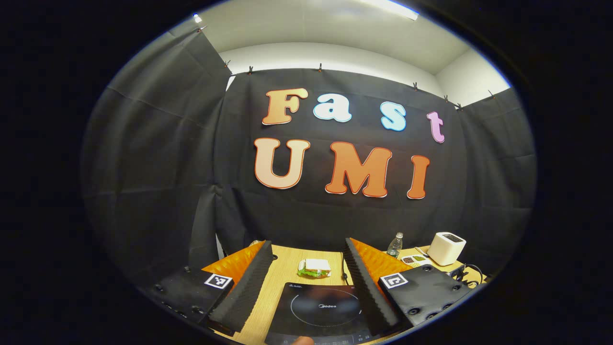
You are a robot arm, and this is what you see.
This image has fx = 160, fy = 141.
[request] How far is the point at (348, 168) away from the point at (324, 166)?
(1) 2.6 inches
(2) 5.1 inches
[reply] 2
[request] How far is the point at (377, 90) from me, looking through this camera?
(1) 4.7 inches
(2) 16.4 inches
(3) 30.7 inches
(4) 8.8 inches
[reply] 3
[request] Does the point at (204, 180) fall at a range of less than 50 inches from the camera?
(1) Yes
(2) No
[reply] 1
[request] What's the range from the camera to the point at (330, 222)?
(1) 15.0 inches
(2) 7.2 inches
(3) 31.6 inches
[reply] 3
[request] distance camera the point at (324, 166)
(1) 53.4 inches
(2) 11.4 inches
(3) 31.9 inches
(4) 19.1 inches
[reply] 3
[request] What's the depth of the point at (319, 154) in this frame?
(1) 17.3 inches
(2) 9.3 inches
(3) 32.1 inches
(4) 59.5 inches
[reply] 3
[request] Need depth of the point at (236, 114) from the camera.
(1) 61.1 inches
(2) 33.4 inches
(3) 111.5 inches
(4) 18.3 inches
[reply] 2
